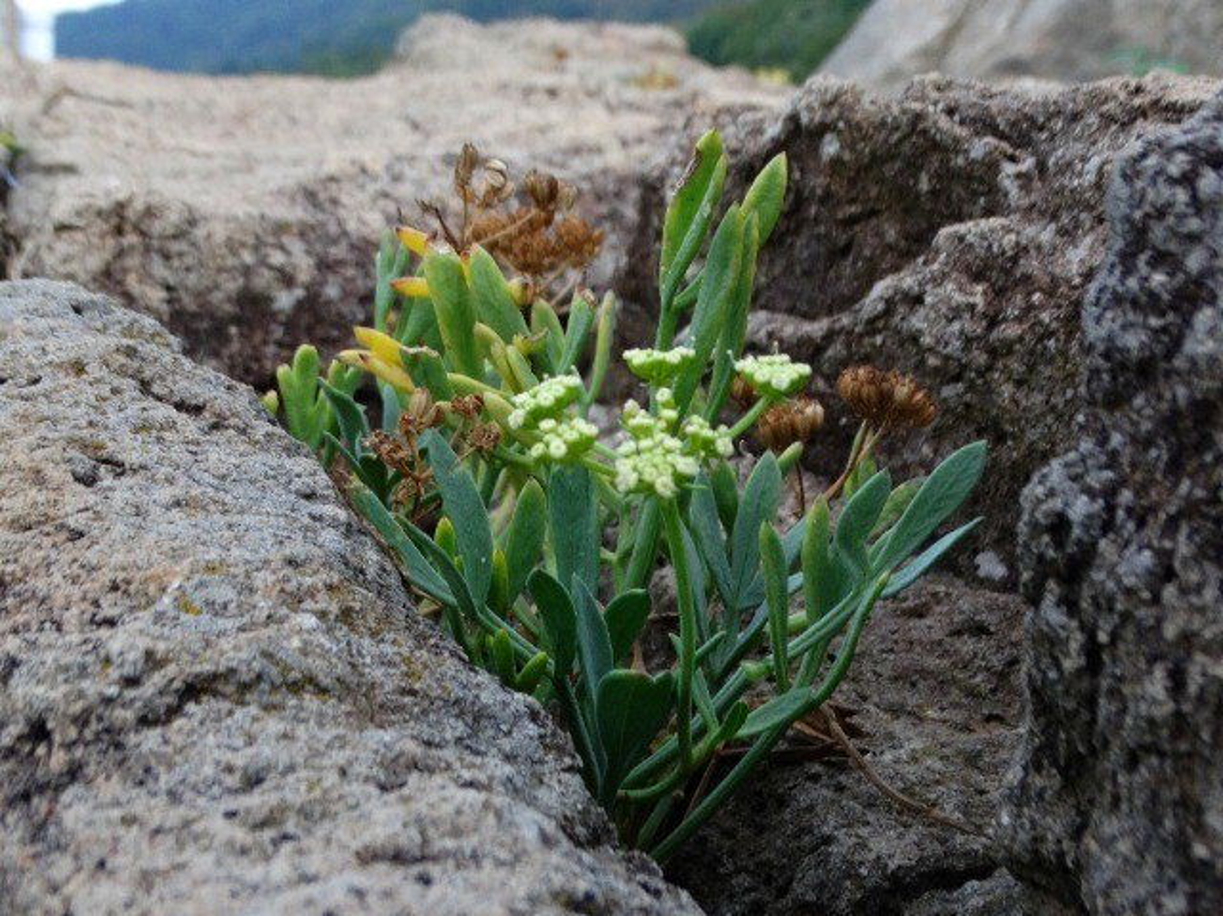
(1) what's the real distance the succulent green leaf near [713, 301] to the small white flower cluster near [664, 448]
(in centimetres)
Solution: 13
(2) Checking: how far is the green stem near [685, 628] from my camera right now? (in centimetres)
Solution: 70
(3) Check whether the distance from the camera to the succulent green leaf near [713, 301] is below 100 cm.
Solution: yes
